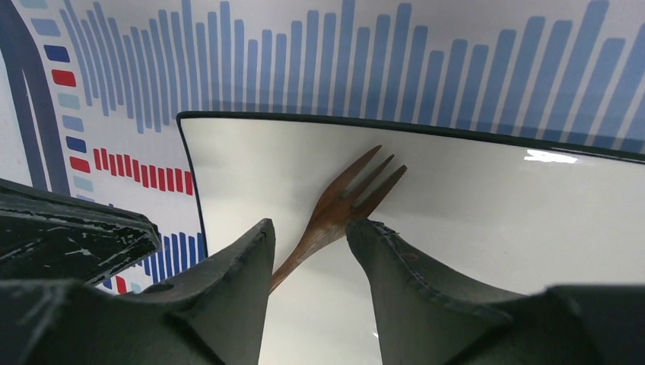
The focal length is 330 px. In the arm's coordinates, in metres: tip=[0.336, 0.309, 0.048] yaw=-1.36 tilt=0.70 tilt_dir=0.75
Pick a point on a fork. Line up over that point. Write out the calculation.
Fork: pixel (337, 209)
Spot straight below the gripper: (328, 209)
Error right in the image ≈ 0.005 m
Error up in the image ≈ 0.001 m
Image right, in the arm's axes = (cos(yaw), sin(yaw)) = (cos(-1.36), sin(-1.36)) = (0.209, -0.978)
Image up, in the arm's axes = (-sin(yaw), cos(yaw)) = (0.978, 0.209)
Move = error right × image right + error up × image up = 0.005 × (0.209, -0.978) + 0.001 × (0.978, 0.209) = (0.002, -0.005) m
Target = tip + move = (0.336, 0.309) + (0.002, -0.005) = (0.338, 0.304) m
Distance to move = √(0.002² + (-0.005)²) = 0.005 m
Lined up to begin with (within 0.02 m)? 0.005 < 0.02, so yes
